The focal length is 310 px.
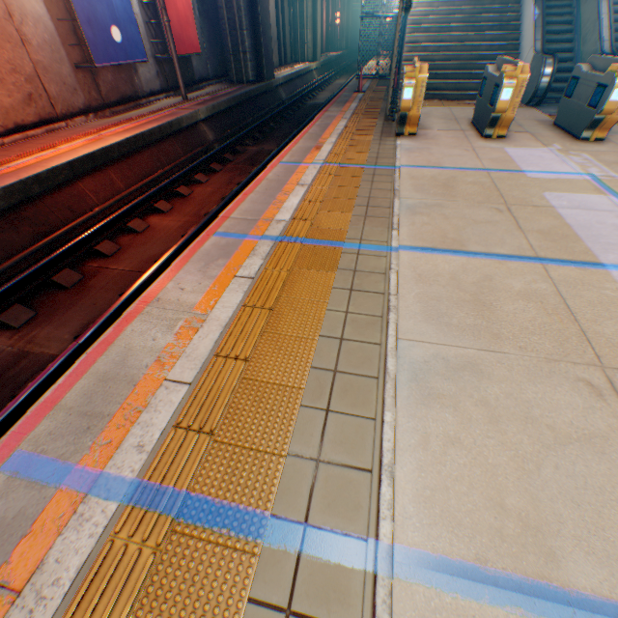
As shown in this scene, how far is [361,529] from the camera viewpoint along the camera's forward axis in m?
1.64

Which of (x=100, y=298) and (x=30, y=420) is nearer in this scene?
(x=30, y=420)

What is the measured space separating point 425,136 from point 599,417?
737 cm

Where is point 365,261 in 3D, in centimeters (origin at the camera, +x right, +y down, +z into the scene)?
(65, -55, 354)

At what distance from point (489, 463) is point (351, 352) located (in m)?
1.15

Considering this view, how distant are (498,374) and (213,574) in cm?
220

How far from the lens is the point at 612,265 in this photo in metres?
3.33

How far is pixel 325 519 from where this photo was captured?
1672mm

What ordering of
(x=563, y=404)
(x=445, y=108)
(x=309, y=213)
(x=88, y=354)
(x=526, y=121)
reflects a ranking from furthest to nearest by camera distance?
(x=445, y=108)
(x=526, y=121)
(x=309, y=213)
(x=88, y=354)
(x=563, y=404)

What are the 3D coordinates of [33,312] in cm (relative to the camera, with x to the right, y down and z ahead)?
(-431, 5, 483)

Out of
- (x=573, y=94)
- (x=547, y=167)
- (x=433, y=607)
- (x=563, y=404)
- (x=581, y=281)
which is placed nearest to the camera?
(x=433, y=607)

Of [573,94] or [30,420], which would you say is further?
[573,94]

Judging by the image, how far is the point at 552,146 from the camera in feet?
21.8

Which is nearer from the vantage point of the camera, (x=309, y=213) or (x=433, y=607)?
(x=433, y=607)

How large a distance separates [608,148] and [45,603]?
1018 centimetres

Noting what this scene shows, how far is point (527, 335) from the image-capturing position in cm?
260

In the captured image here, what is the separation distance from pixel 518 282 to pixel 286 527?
305 cm

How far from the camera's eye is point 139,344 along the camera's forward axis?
2.68 metres

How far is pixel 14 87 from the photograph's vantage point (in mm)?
7949

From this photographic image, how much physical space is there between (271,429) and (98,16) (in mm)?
13286

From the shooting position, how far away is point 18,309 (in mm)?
4754

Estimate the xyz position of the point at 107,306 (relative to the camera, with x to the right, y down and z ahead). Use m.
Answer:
(-3.23, -0.04, 4.96)

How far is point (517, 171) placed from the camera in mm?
5543
